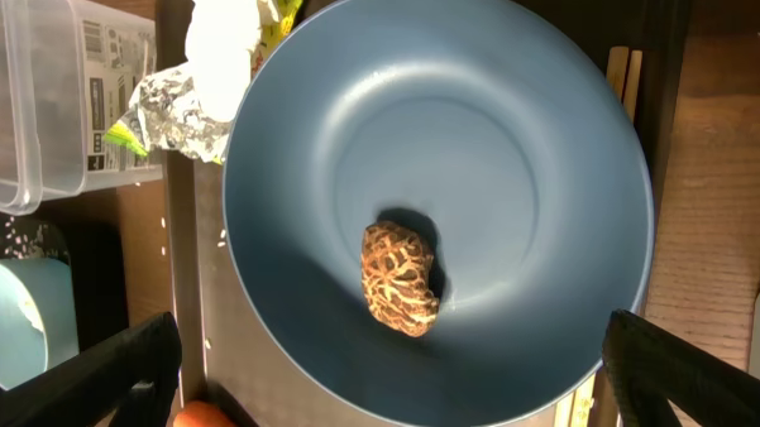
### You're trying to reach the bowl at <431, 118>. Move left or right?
Right.

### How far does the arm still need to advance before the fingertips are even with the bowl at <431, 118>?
0.145 m.

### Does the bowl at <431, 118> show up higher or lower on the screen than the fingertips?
Higher.

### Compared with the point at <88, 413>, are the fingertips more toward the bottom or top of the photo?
Top.

